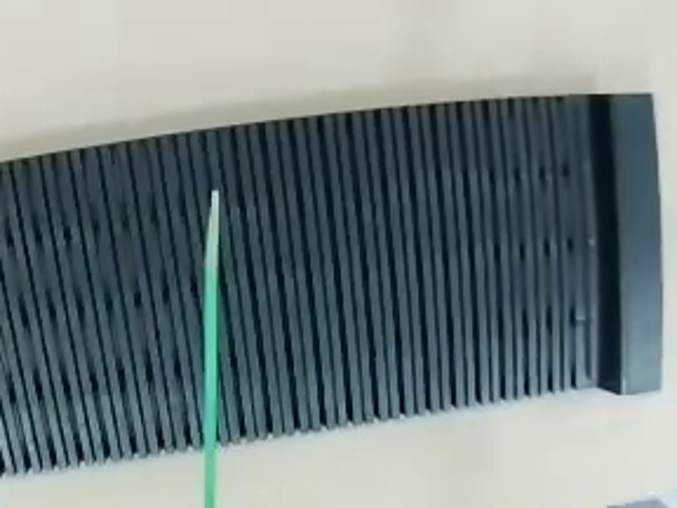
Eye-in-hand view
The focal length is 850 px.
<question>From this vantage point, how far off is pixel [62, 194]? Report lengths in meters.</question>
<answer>Roughly 0.432 m.</answer>
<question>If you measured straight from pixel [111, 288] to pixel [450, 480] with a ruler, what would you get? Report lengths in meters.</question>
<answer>Somewhere around 0.246 m.</answer>
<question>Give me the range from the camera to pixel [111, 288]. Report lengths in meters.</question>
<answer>0.444 m.</answer>
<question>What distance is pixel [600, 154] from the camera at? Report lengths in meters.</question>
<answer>Estimated at 0.480 m.</answer>
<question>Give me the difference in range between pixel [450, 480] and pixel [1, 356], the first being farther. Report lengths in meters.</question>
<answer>Something like 0.087 m.</answer>
